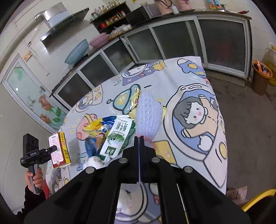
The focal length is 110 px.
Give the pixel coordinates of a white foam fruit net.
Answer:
(147, 114)

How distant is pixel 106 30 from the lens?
1.677 m

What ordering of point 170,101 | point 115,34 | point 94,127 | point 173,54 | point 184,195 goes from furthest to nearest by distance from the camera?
1. point 115,34
2. point 173,54
3. point 94,127
4. point 170,101
5. point 184,195

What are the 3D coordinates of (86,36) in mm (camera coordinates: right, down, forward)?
(-1032, -1527, 1552)

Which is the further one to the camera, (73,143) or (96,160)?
(73,143)

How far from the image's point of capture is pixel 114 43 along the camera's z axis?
1.471m

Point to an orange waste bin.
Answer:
(260, 77)

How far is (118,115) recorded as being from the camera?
1.172 feet

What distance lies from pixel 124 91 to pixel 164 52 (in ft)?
3.481

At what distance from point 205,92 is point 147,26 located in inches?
46.82

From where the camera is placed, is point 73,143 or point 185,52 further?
point 185,52

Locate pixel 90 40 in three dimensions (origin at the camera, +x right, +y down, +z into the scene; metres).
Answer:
(-0.978, -1.455, 1.636)

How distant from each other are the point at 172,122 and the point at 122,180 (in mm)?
230

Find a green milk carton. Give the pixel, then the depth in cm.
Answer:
[117,136], 30.0 cm

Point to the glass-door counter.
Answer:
[172, 38]

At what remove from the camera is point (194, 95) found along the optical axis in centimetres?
28.7

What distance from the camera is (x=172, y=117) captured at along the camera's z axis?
11.07 inches

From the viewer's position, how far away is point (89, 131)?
0.357 metres

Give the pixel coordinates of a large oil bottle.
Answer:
[270,57]

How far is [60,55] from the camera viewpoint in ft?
4.562

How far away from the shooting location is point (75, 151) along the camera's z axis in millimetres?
386

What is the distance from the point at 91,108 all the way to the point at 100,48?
4.291ft
